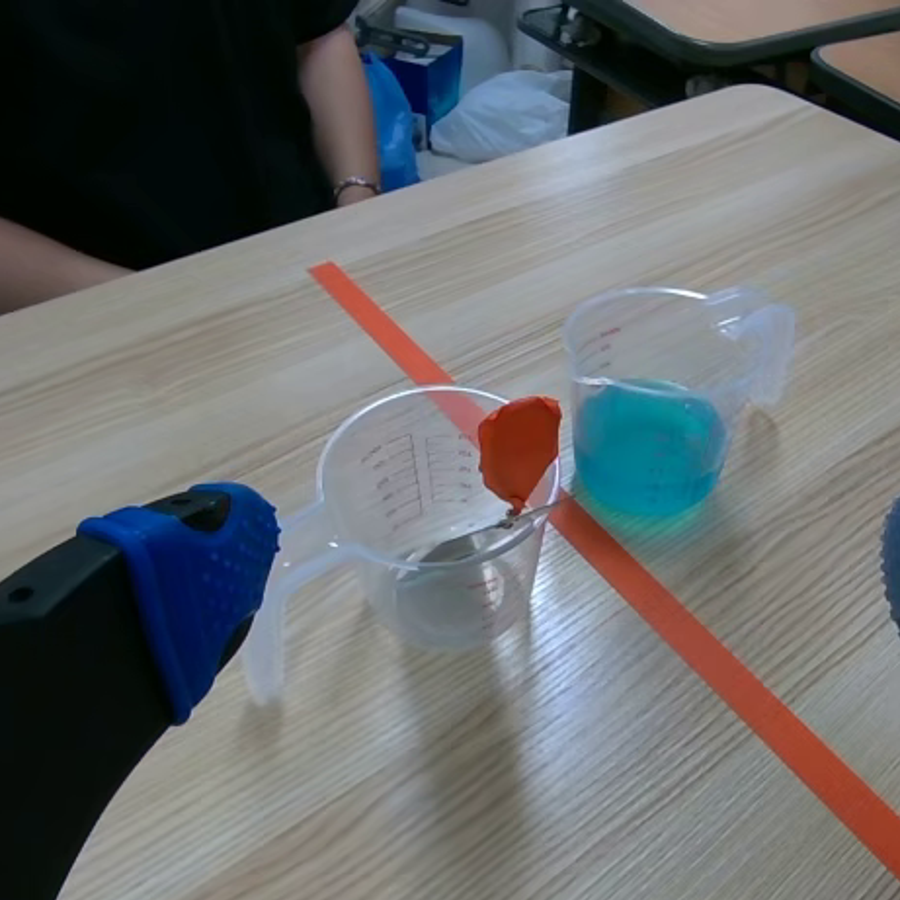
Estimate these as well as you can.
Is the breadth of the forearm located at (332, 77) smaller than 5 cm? nope
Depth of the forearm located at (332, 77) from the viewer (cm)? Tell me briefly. Roughly 81.3 cm.
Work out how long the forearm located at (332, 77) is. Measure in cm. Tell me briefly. Best guess, 14.8 cm.
